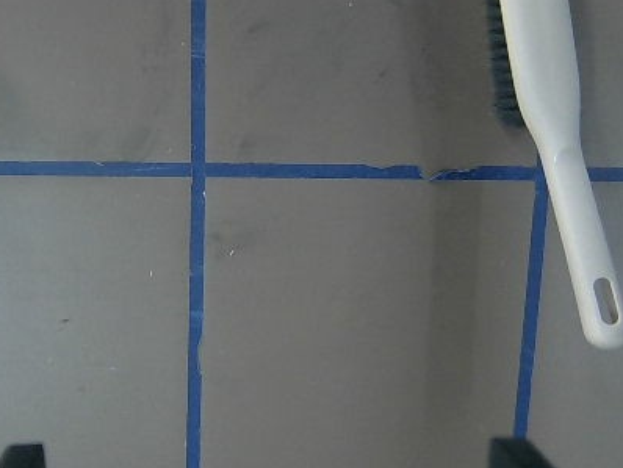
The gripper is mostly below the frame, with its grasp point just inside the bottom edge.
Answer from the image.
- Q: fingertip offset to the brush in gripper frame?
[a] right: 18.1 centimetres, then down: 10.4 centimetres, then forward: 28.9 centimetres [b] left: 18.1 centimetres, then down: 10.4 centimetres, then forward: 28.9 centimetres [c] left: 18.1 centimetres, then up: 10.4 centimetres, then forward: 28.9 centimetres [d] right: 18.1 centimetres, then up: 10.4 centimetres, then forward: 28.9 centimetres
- [d] right: 18.1 centimetres, then up: 10.4 centimetres, then forward: 28.9 centimetres
